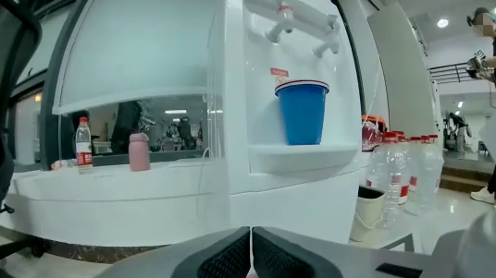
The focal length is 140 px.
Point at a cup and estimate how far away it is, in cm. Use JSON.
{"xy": [302, 112], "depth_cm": 15.8}
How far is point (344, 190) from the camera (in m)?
0.241
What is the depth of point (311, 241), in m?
0.074
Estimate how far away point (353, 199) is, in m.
0.259
